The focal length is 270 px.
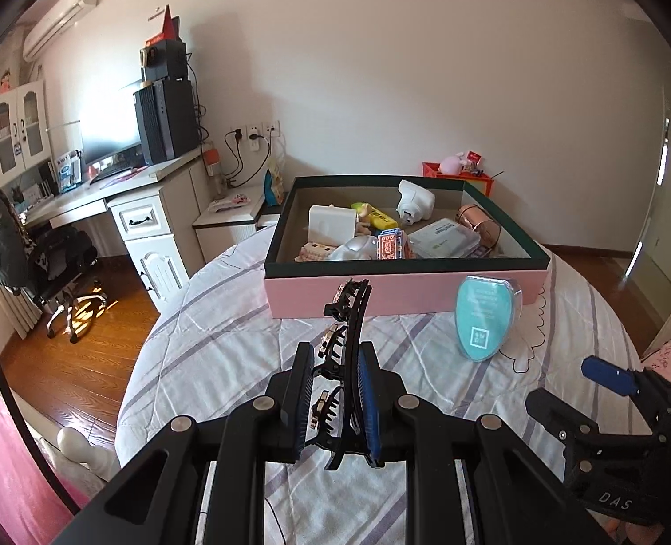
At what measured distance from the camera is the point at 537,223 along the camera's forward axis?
58.88 inches

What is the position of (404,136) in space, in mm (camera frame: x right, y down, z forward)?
(347, -691, 1231)

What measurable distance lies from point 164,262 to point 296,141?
84.6cm

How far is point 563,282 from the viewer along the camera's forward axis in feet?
0.87

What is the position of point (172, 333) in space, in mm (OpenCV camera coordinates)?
(-155, 57, 224)

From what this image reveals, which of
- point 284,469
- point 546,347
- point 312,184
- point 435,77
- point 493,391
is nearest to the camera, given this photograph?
point 284,469

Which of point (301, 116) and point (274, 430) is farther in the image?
point (301, 116)

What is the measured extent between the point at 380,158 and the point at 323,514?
1.41 metres

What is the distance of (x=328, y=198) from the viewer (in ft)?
1.35

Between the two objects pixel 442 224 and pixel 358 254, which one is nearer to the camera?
pixel 358 254

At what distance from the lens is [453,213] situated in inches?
16.28

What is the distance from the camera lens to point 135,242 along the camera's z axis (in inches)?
36.62

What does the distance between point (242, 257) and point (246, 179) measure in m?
1.16

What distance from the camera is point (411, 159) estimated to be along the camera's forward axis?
130.4cm

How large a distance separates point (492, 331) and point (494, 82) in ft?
5.07

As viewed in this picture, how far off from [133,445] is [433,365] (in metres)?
0.24

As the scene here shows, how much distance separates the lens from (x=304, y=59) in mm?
996

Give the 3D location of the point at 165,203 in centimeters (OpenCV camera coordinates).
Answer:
(-63.8, -26.4, 86.2)

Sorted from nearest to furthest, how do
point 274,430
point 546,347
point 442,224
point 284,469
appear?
point 274,430
point 284,469
point 546,347
point 442,224

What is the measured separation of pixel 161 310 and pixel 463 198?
1369 millimetres

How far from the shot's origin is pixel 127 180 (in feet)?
2.62

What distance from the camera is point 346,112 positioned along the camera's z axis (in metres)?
1.17

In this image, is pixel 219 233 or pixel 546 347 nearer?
pixel 546 347
